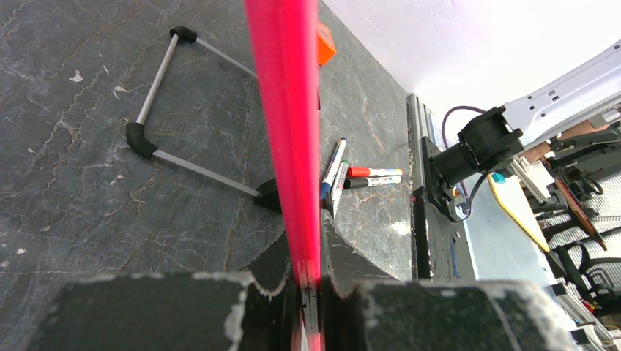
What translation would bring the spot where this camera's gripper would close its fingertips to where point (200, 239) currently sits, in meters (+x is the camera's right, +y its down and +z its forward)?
(-0.073, 0.023, 0.058)

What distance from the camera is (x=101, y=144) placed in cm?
19.4

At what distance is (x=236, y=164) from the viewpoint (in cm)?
26.2

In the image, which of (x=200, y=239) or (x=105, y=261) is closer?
(x=105, y=261)

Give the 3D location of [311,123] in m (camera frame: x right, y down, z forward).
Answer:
(-0.001, -0.009, 0.054)

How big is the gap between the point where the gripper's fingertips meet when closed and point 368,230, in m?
0.211

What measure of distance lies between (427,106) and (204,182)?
74.3cm

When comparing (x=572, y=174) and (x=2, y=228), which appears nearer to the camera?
(x=2, y=228)

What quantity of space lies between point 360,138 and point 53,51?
345 millimetres

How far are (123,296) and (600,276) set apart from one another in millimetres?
3576

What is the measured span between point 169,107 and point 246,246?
0.123 m

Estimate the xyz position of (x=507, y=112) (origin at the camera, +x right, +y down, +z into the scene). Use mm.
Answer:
(298, -101, 491)

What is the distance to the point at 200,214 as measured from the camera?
0.216m

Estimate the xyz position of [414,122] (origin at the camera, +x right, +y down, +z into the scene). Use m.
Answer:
(0.215, -0.119, 0.689)

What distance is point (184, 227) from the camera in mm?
204

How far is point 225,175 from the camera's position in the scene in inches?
9.81

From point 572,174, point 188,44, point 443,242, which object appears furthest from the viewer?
point 572,174

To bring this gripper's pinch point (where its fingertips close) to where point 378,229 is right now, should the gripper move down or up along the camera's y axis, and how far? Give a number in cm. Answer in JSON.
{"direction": "down", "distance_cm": 4.2}

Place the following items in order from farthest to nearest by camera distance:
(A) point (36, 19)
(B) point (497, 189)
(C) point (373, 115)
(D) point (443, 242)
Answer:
(B) point (497, 189) > (C) point (373, 115) > (D) point (443, 242) > (A) point (36, 19)

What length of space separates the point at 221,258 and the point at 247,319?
0.616 feet

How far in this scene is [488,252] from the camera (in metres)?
0.575

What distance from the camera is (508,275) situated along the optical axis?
59.3cm

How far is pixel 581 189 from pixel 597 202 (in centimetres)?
17.5

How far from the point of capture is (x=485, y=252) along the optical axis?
1.859 ft

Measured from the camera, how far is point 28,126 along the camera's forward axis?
0.562 feet

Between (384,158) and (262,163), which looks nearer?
(262,163)

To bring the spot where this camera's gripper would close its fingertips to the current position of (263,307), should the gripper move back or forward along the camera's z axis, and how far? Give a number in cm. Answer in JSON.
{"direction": "back", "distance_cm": 10.6}
